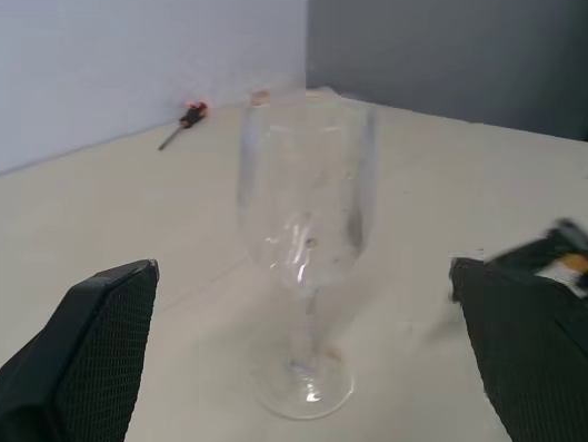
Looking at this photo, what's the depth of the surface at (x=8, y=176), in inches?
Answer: It's 21.5 inches away.
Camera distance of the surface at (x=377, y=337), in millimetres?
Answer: That's 307 millimetres.
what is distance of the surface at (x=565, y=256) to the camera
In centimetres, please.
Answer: Around 24.0 centimetres.
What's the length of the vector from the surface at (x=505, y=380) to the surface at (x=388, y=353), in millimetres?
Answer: Around 223 millimetres, point to point.
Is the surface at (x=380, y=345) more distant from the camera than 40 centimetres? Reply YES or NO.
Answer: NO
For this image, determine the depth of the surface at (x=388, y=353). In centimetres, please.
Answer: Around 29.5 centimetres.
